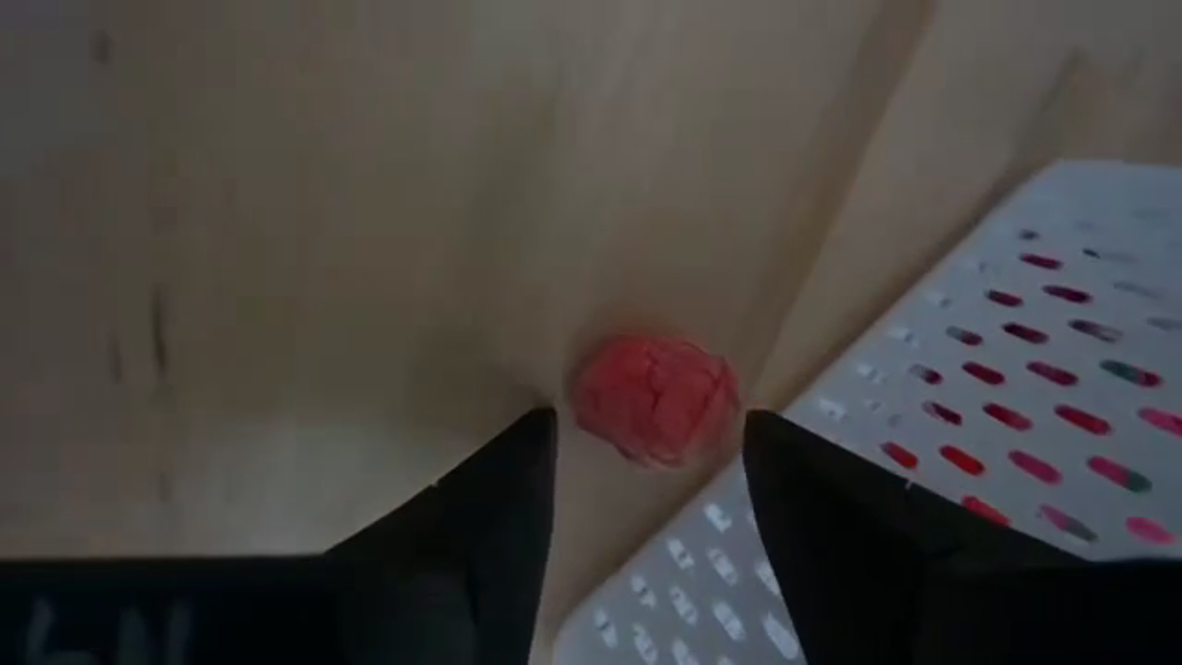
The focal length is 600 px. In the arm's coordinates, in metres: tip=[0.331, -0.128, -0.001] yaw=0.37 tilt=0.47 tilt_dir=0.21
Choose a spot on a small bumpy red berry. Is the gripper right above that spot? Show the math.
Small bumpy red berry: at (654, 398)
Spot straight below the gripper: (650, 442)
Offset right in the image ≈ -0.002 m
Offset up in the image ≈ 0.011 m
Image right, in the arm's axes = (cos(yaw), sin(yaw)) = (cos(0.37), sin(0.37)) = (0.932, 0.362)
Image up, in the arm's axes = (-sin(yaw), cos(yaw)) = (-0.362, 0.932)
Move = offset right × image right + offset up × image up = -0.002 × (0.932, 0.362) + 0.011 × (-0.362, 0.932) = (-0.006, 0.010) m
New position = tip + move = (0.331, -0.128) + (-0.006, 0.010) = (0.325, -0.118) m
Distance to move = √((-0.006)² + 0.010²) = 0.012 m
Lined up (within 0.02 m)? 0.012 < 0.02, so yes
